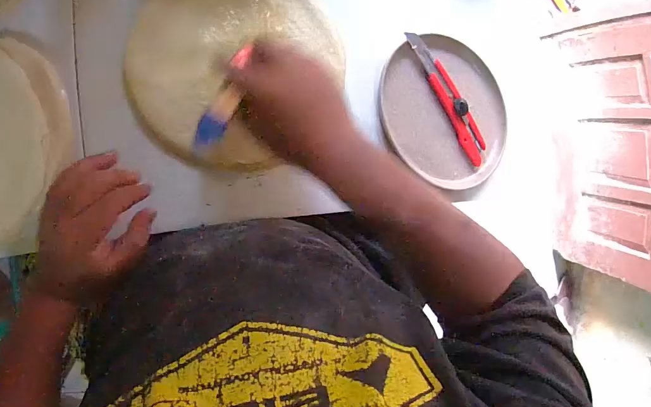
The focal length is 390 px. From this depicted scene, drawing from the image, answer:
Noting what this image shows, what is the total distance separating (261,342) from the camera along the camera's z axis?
238mm

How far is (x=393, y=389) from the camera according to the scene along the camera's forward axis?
0.695 ft

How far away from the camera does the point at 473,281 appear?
0.304 meters

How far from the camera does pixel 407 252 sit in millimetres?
324

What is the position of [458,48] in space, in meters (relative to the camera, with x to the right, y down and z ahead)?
(0.184, -0.207, 0.467)

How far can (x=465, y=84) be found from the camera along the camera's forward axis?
1.530 ft

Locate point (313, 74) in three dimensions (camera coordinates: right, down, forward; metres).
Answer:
(-0.006, -0.109, 0.318)

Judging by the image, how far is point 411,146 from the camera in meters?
0.448

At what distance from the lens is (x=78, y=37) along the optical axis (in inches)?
13.27

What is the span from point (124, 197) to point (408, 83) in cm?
33.7

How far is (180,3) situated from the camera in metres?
0.378

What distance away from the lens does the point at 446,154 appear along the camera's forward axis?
0.465m

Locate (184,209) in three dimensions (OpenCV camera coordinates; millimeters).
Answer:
(-145, 4, 385)
